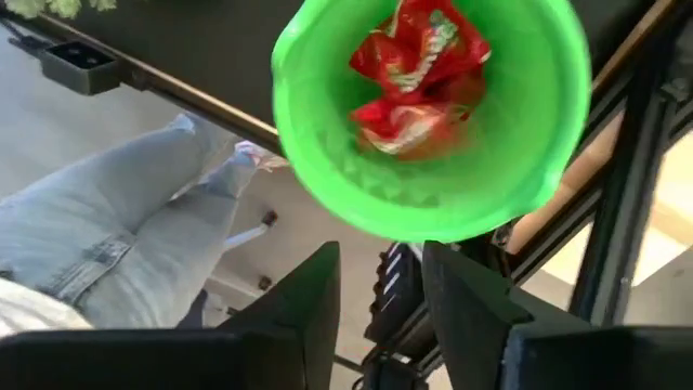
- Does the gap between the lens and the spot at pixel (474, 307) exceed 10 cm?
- No
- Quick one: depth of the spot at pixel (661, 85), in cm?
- 23.4 cm
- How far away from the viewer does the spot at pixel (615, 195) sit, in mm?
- 223 mm
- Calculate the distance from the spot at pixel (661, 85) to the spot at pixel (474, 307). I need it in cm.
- 26.4 cm
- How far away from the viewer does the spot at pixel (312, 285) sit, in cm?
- 7.3 cm
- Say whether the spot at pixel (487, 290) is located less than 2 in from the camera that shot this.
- No
